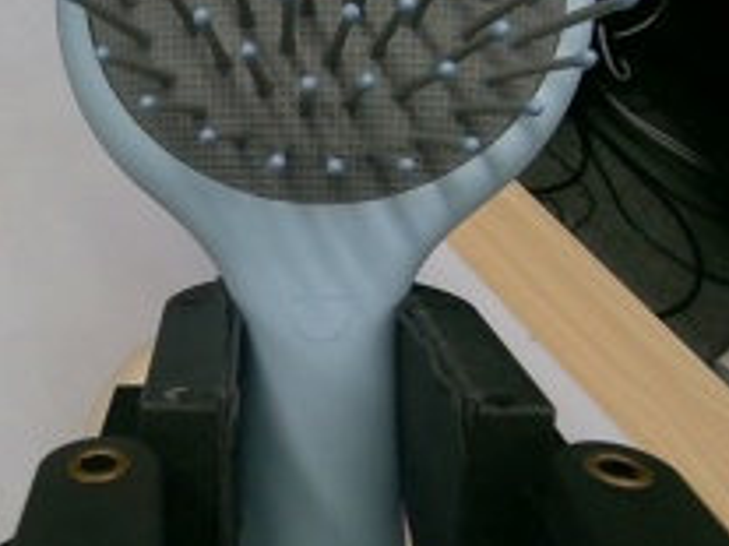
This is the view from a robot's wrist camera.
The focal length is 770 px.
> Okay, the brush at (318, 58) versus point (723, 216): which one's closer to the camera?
The brush at (318, 58).
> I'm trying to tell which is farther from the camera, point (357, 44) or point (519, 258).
Point (519, 258).
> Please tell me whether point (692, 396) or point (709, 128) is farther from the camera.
Point (709, 128).
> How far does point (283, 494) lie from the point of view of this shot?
8.8 centimetres.
